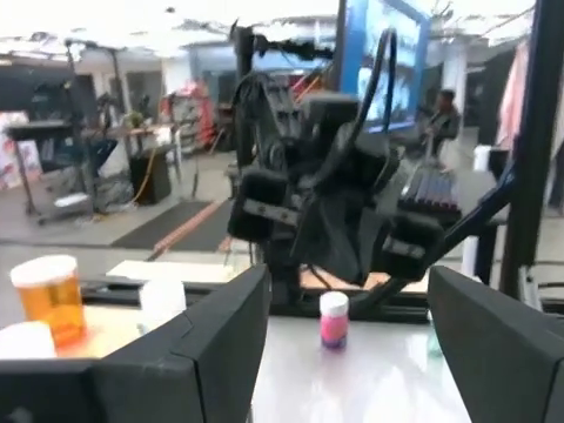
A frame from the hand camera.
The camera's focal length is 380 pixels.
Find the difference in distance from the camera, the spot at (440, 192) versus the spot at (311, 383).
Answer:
495 millimetres.
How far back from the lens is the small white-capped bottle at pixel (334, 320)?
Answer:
514 millimetres.
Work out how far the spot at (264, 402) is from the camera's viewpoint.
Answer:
452 millimetres.
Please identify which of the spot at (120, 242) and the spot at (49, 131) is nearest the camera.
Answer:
The spot at (120, 242).
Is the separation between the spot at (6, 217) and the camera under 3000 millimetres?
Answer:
No.
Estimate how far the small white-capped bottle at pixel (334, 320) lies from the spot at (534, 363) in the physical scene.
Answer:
472 millimetres.
